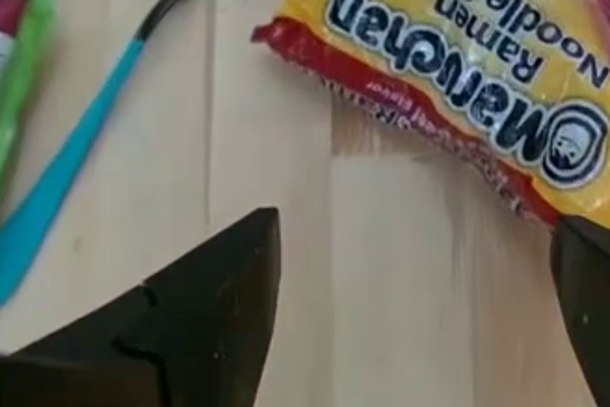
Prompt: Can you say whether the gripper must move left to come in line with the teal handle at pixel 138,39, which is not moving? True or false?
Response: true

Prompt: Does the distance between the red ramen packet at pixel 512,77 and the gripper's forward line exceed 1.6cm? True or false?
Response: true

